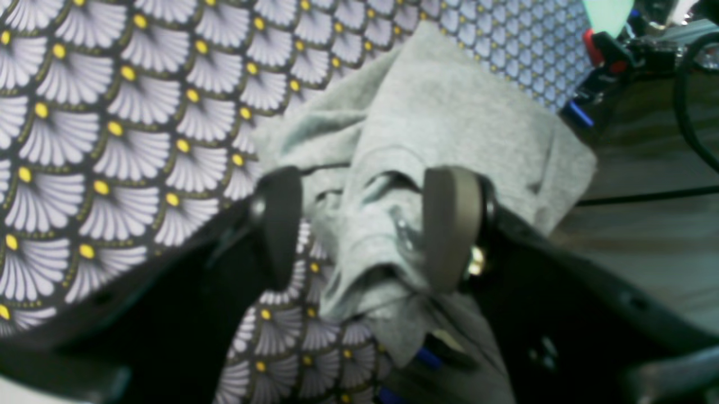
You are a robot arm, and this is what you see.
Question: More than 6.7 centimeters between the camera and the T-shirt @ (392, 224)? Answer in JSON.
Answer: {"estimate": true}

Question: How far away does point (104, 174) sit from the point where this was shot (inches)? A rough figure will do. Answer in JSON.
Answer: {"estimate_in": 5}

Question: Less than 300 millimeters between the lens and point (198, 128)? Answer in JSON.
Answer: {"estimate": true}

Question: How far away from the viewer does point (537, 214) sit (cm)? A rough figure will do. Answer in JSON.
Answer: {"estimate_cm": 19}

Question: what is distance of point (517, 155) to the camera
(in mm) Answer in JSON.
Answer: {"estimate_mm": 193}

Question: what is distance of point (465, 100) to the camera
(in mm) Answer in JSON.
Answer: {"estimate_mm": 194}

